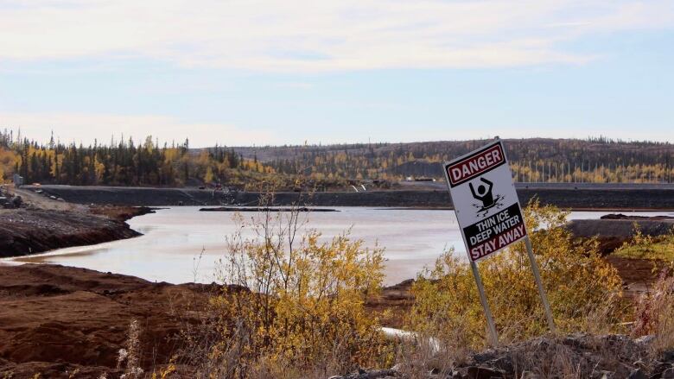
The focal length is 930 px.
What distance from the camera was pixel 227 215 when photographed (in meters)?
73.2

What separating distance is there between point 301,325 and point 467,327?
2.06 m

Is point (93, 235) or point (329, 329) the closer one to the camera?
point (329, 329)

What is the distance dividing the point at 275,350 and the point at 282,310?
94 cm

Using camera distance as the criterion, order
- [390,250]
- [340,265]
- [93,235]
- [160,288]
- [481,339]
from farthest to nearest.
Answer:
[93,235]
[390,250]
[160,288]
[340,265]
[481,339]

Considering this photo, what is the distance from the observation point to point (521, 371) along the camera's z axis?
7352mm

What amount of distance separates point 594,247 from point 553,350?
264 inches

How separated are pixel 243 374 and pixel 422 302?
4.70 metres

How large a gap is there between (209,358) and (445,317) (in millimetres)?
2355

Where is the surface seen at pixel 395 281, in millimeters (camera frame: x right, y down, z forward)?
(1587, 2492, 25375)

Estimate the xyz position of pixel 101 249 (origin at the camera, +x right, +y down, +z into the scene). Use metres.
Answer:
(-10.01, 2.54, 39.66)

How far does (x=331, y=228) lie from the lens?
168 feet

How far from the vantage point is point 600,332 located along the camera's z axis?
848cm

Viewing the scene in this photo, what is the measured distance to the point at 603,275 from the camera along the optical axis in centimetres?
1302

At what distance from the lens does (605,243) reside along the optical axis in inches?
1359

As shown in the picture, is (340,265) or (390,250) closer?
(340,265)

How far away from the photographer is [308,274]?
1169 centimetres

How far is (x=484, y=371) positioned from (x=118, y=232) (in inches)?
1611

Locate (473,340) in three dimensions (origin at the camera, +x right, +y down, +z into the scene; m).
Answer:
(1.42, 1.58, 9.73)

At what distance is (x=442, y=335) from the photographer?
804 cm

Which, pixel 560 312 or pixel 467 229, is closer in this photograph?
pixel 467 229

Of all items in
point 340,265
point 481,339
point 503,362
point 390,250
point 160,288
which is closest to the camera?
point 503,362

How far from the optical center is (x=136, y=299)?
20.2 meters
